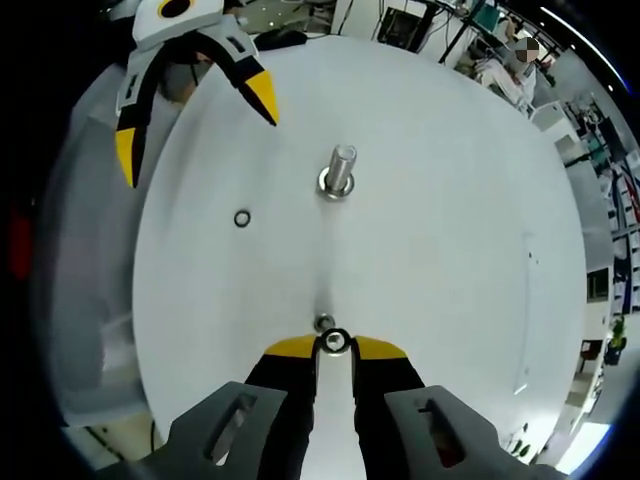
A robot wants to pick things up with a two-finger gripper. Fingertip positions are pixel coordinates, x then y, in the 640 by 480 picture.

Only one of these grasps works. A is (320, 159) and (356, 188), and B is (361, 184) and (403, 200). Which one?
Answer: A

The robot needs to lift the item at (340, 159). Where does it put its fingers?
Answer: [[316, 166], [360, 181]]

